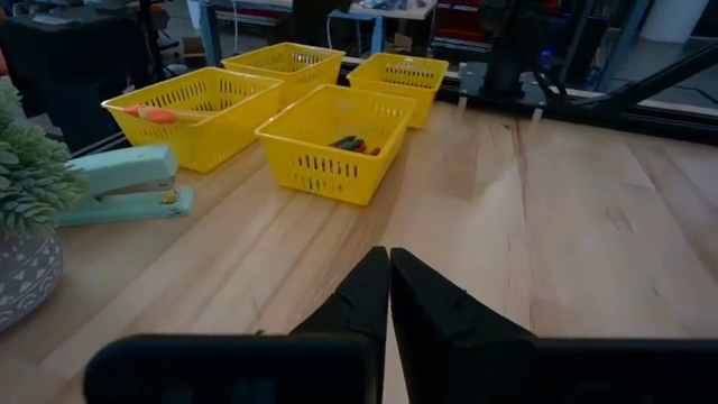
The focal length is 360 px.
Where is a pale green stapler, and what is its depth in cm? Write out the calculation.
Position in the image: (132, 194)
Edges: (120, 149), (126, 221)
Size in pixels = √((126 − 120)² + (221 − 149)²) = 72 px
Physical size ≈ 5.6 cm
Distance = focal length × physical size / size in pixels = 360 × 5.6 / 72 = 28.0 cm
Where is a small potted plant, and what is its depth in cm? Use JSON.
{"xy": [43, 186], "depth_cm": 18.2}
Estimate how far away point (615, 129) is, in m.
0.513
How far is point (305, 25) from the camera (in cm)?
45.4
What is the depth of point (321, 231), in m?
0.291
